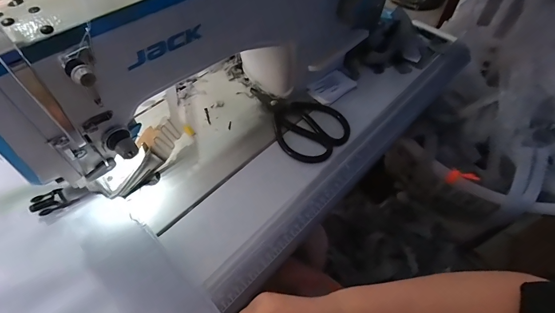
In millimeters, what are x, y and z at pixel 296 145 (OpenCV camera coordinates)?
(27, -16, 443)

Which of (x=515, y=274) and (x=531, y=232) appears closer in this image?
(x=515, y=274)

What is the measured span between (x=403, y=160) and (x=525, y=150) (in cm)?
21.1

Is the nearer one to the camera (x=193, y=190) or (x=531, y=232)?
(x=193, y=190)

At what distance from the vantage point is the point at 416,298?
33.0cm

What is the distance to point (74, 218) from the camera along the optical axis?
0.363 m

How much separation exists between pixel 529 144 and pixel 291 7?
548 millimetres

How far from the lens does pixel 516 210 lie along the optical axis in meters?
0.553

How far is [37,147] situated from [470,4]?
748 mm

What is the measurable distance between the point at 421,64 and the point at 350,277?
16.95 inches

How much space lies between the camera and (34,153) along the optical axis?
259 millimetres

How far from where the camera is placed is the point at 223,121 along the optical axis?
0.475 m

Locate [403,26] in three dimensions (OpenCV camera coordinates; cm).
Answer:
(23.1, -23.8, 58.0)

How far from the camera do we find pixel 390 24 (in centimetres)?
57.0

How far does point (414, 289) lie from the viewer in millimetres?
339

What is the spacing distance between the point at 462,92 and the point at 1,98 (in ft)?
2.506

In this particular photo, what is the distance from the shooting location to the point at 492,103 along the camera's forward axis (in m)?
0.679

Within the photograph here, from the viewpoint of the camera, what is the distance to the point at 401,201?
0.733m

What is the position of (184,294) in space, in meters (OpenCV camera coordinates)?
(-0.097, 0.144, 0.331)

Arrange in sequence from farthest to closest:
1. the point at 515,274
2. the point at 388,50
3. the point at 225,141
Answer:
1. the point at 388,50
2. the point at 225,141
3. the point at 515,274

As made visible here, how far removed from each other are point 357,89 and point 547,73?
0.415 meters

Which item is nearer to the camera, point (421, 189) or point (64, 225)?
point (64, 225)

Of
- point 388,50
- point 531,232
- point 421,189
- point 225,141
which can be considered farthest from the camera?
point 531,232
